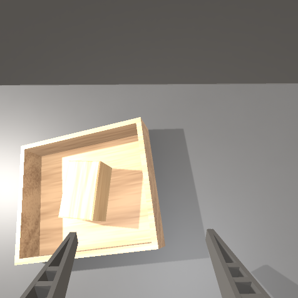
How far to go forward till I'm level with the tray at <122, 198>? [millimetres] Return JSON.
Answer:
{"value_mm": 75}
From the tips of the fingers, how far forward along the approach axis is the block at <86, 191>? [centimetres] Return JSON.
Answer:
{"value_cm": 6.3}
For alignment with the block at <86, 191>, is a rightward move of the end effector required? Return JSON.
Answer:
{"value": false}
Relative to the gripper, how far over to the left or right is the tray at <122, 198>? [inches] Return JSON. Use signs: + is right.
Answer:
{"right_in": -0.6}
